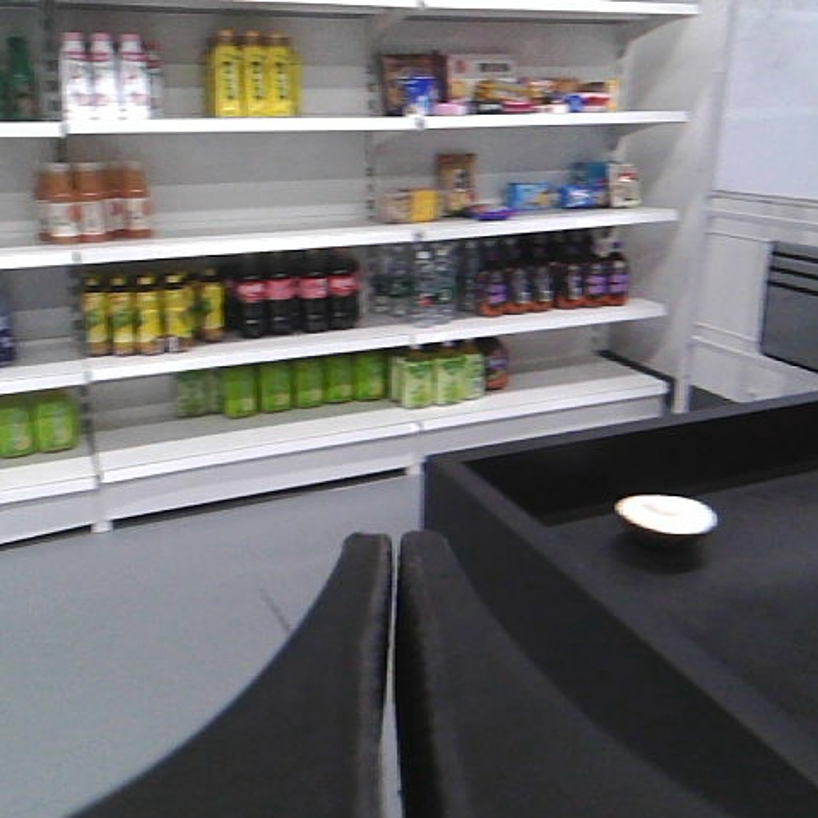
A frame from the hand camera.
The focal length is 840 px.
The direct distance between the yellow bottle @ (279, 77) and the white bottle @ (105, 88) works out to 44.0 cm.
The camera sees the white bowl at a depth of 71.0 cm.
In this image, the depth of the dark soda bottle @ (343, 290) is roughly 251.0 cm.
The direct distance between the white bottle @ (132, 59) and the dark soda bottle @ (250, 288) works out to 65.2 cm.
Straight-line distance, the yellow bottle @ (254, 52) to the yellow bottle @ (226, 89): 11.9 cm.
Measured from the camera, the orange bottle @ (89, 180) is 219.0 cm away.
